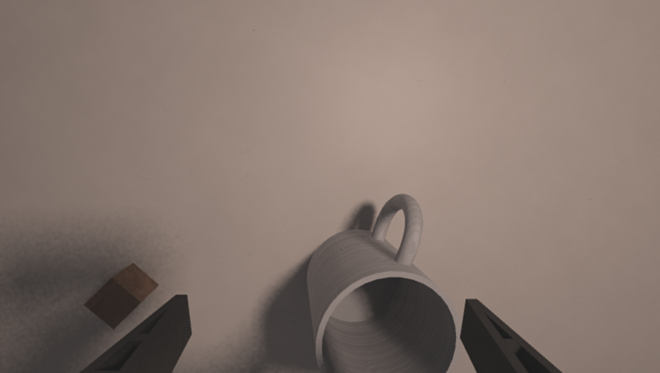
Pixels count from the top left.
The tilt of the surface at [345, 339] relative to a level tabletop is 90 deg.
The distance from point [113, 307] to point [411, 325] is 0.20 m.
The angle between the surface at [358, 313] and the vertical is 90 deg.
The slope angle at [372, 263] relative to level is 90 deg.
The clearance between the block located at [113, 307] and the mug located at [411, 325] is 0.11 m.
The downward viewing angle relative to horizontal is 82 deg.
